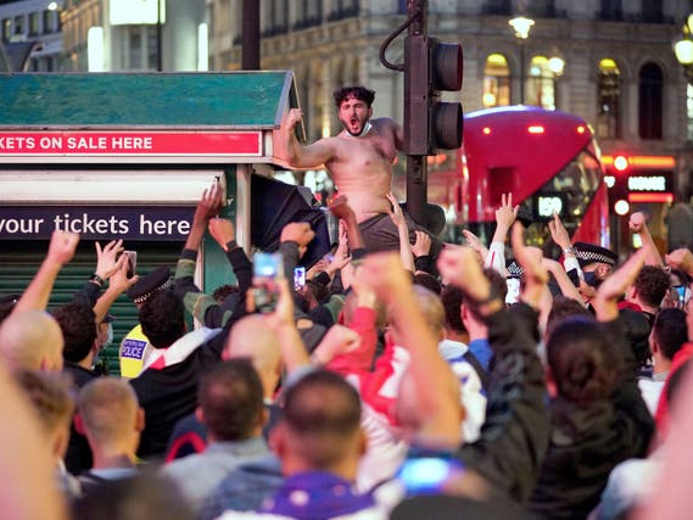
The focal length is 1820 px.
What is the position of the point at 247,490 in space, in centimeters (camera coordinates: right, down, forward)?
(-22, 51, 407)

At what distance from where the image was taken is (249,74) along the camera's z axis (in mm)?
12678

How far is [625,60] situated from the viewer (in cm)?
7016

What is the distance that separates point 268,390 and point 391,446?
0.38 metres

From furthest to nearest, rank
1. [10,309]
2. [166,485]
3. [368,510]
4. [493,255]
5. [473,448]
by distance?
[493,255]
[10,309]
[473,448]
[368,510]
[166,485]

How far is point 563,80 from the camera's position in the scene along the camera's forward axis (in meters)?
67.7

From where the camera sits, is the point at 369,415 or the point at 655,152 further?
the point at 655,152

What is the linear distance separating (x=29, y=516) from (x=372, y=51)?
66790 mm

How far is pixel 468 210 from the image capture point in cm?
3326

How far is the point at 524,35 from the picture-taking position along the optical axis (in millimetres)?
41950

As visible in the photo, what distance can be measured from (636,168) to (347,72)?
49.5ft

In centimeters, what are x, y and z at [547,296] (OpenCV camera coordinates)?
(83, 15, 750)

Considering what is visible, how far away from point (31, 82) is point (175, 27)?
57.6 meters

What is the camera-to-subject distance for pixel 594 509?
4.79 metres

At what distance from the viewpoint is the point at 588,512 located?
4881mm

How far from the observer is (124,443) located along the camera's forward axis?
4549 millimetres

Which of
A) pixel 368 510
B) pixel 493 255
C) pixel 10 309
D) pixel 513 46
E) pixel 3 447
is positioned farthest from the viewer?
pixel 513 46

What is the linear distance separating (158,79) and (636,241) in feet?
87.6

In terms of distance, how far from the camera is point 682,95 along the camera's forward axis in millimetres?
70539

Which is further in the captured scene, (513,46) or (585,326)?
(513,46)

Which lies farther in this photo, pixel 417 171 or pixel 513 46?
pixel 513 46

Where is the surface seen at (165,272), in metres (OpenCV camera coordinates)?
(-0.88, 0.06, 8.82)

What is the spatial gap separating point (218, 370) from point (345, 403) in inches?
30.1
